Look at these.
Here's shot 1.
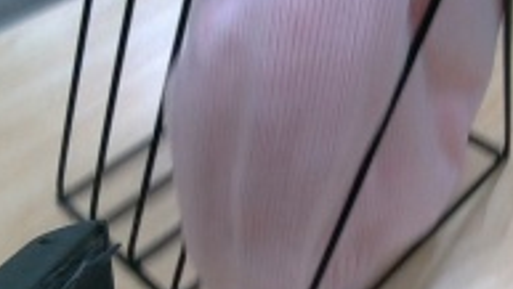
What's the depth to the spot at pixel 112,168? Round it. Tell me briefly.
I'd say 13 inches.
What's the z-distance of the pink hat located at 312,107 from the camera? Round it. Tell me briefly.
That's 6 inches.
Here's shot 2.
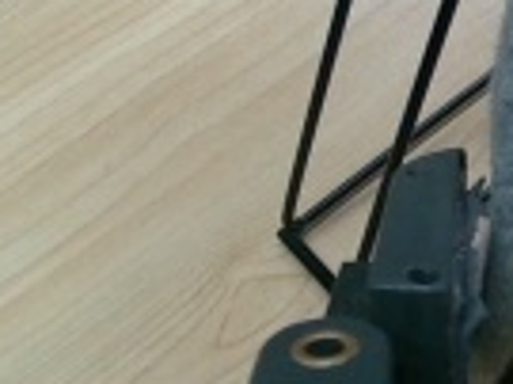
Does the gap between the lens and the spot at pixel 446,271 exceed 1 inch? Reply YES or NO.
YES.
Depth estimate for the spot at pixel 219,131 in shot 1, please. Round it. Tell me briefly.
About 6 inches from the camera.
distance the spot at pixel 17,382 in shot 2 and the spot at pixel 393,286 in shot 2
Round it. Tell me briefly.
7 inches or so.
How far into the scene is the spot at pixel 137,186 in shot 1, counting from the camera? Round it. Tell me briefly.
Close to 12 inches.
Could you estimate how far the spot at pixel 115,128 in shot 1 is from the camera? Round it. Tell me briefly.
14 inches.
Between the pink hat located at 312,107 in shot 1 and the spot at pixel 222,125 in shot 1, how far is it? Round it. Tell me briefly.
That's roughly 1 inch.
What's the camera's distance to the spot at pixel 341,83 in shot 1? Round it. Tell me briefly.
6 inches from the camera.
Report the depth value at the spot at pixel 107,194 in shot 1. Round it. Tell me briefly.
12 inches or so.
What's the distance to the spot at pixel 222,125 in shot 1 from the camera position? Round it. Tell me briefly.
Its depth is about 6 inches.
